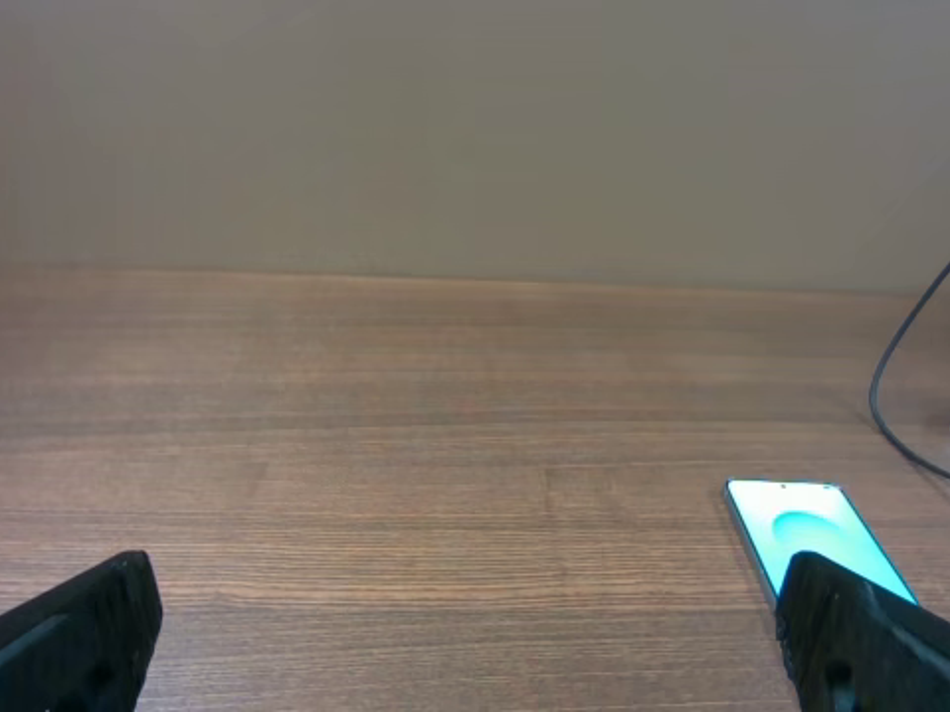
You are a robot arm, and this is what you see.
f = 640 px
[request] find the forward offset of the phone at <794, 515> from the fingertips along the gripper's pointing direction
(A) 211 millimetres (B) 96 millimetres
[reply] A
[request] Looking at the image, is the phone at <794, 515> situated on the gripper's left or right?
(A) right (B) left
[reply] A
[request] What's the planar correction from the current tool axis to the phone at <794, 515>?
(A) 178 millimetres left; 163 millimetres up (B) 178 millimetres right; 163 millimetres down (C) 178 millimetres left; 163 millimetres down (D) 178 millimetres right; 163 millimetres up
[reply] B
